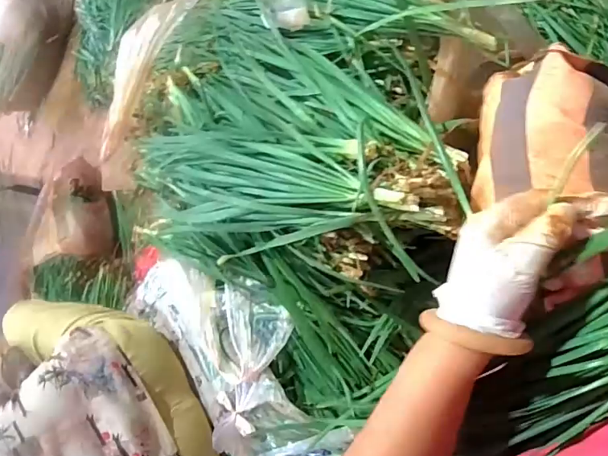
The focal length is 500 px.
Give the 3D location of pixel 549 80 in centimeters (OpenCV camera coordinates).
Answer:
(17.9, -11.8, 33.2)

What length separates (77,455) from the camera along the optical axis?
0.645 metres

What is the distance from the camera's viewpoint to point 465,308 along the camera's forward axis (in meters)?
0.289

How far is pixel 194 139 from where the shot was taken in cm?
59.1

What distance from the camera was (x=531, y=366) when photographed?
33.1 cm

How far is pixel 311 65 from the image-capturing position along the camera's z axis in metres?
0.504

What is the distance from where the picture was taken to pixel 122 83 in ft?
2.254

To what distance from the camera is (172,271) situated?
866mm

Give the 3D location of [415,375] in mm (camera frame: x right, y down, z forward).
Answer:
(70, 96, 307)

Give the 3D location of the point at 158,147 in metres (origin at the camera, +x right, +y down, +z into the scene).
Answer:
(-0.198, -0.103, 0.631)

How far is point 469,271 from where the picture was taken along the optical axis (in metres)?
0.295

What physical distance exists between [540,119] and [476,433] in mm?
259

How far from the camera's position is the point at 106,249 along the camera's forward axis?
1.418m
